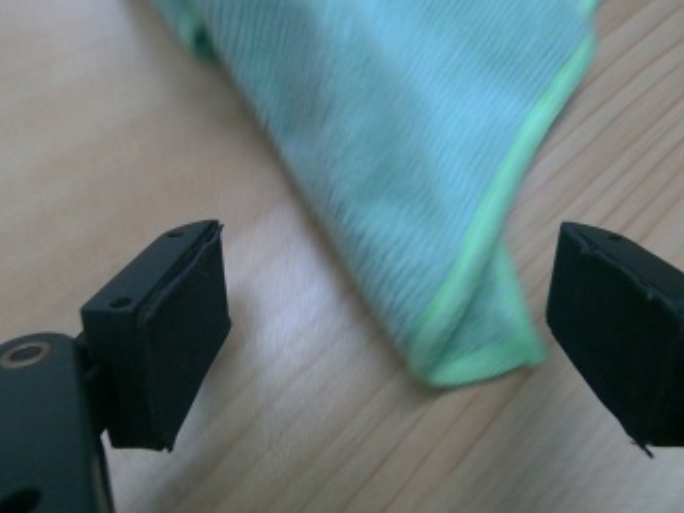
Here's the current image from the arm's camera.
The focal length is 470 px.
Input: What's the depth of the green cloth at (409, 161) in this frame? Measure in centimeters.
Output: 12.3 cm
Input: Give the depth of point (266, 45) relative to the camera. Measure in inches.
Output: 4.8 in
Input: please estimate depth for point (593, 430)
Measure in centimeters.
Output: 10.5 cm
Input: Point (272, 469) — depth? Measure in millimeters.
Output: 99 mm
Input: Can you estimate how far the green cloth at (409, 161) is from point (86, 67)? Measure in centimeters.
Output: 9.9 cm
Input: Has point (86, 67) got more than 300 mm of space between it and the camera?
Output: no
